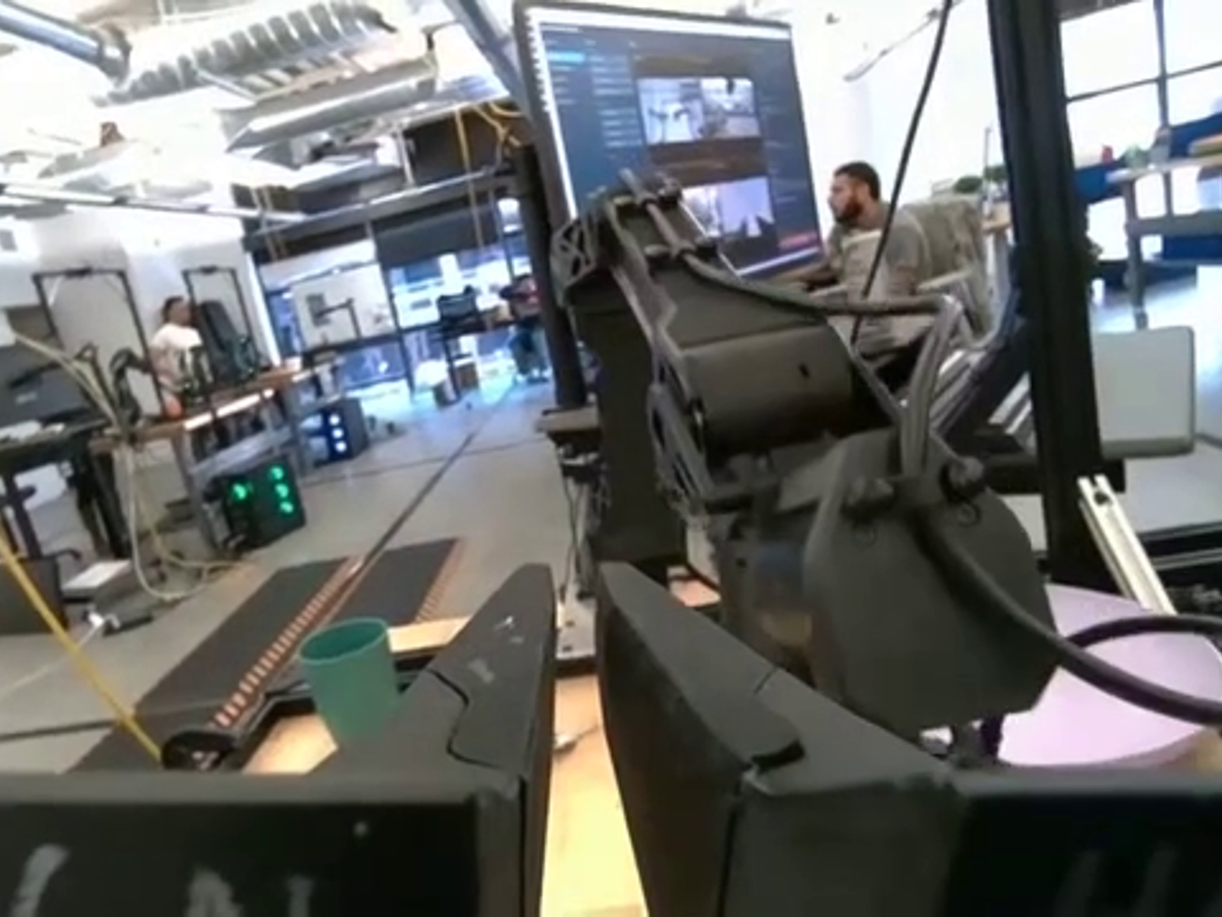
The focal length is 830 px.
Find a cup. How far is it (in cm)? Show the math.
Location: (344, 658)
Endpoints: (311, 695), (392, 664)
Apparent size = √((392 − 311)² + (695 − 664)²) = 87 px
Actual size ≈ 7.2 cm
Distance = focal length × actual size / apparent size = 830 × 7.2 / 87 = 68.7 cm
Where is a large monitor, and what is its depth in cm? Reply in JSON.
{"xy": [663, 90], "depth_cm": 124.4}
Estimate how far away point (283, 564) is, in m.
4.566
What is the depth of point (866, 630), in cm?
21.5
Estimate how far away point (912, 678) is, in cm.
21.3
